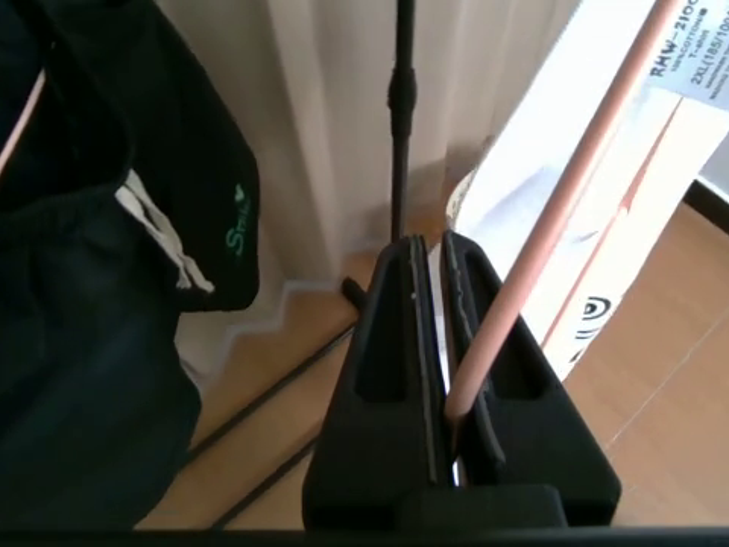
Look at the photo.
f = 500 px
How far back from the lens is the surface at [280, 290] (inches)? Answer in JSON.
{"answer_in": 52.0}
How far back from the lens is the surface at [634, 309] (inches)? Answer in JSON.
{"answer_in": 51.3}
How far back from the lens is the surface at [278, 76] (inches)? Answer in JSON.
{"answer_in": 30.5}
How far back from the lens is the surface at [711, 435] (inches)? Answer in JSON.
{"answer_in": 43.7}
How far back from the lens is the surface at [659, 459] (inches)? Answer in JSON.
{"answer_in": 43.1}
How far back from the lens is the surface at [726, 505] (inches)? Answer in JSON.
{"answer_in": 40.5}
